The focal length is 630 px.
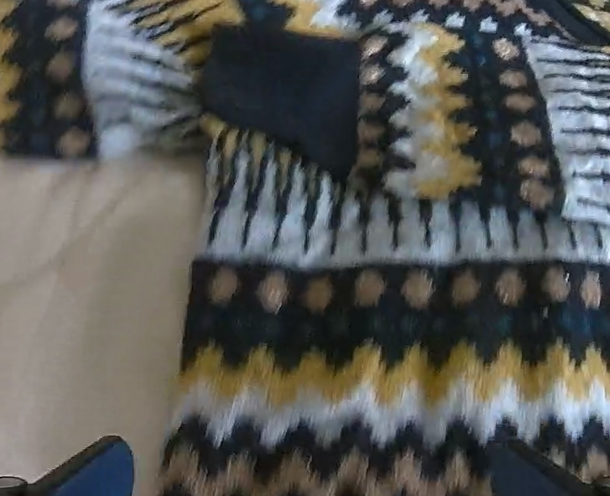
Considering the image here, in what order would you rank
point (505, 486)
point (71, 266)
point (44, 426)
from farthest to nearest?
1. point (71, 266)
2. point (44, 426)
3. point (505, 486)

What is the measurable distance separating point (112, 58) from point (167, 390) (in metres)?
0.131

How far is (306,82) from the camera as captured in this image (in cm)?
25.4

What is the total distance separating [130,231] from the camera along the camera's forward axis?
0.223 meters

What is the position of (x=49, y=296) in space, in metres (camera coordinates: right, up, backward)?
(-0.091, -0.016, -0.210)

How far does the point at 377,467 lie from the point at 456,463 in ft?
0.083

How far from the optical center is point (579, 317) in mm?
208

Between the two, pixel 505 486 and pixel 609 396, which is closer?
pixel 505 486

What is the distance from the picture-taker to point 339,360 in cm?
19.8

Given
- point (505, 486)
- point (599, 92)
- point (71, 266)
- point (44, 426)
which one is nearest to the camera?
point (505, 486)

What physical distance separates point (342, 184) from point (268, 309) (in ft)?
0.194

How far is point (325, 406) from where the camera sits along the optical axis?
0.188 metres

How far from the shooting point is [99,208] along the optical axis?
22.7cm

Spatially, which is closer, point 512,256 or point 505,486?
point 505,486

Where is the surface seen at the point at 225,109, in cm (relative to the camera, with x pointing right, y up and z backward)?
(-3.1, 5.4, -23.9)

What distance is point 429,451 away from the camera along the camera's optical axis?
0.602 feet

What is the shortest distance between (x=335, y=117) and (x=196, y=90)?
5.6 centimetres

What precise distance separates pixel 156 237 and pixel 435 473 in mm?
126

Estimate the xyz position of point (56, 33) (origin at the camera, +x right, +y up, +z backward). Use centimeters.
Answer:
(-10.2, 9.0, -23.5)

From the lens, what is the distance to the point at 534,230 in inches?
8.93

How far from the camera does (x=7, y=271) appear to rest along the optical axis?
21.4 centimetres

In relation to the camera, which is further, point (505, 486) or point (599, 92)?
point (599, 92)
